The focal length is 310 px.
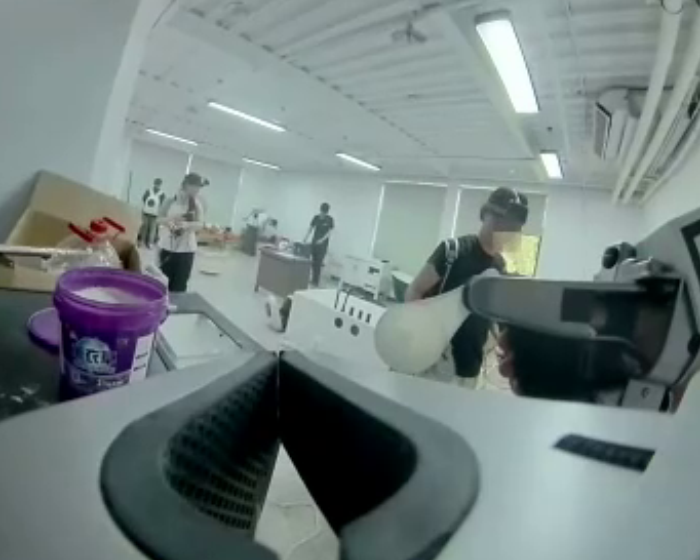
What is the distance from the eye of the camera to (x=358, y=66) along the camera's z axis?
246.8 cm

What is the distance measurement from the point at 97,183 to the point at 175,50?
1949 millimetres

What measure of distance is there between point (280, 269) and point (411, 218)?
233.9 centimetres

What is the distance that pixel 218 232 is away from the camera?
503.8 cm

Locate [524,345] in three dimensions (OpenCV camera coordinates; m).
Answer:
(0.120, 0.048, 0.215)

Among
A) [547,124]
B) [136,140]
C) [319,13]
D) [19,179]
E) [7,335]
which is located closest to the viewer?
[7,335]

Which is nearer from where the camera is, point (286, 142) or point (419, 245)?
point (286, 142)

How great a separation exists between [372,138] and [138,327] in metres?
4.663

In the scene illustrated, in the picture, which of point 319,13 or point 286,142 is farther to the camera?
point 286,142

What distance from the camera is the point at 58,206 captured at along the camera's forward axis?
1.016m

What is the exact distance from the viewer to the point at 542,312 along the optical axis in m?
0.182

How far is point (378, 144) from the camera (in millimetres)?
4639

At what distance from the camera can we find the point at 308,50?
223.4 centimetres

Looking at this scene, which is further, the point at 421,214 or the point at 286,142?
the point at 421,214

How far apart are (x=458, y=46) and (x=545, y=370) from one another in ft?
7.073

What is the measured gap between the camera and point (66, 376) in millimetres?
328

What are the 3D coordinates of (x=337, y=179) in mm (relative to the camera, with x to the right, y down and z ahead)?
(-180, -1763, 5324)

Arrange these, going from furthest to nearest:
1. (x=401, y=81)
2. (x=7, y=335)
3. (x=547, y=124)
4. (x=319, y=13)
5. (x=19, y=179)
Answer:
(x=547, y=124) → (x=401, y=81) → (x=319, y=13) → (x=19, y=179) → (x=7, y=335)

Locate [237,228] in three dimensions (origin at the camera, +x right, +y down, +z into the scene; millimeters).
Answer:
(-2058, -903, 5396)

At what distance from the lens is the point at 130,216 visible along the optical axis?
136.6 cm

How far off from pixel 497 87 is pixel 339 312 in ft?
8.096

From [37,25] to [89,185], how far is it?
2.900ft

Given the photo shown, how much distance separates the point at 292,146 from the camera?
4.701 metres
